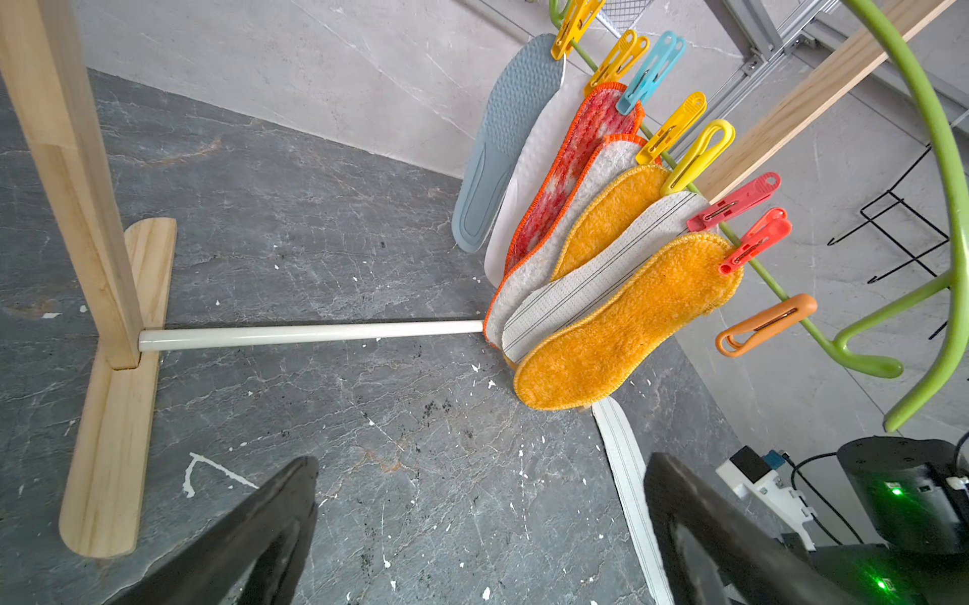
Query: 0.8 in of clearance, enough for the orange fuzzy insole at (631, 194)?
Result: nope
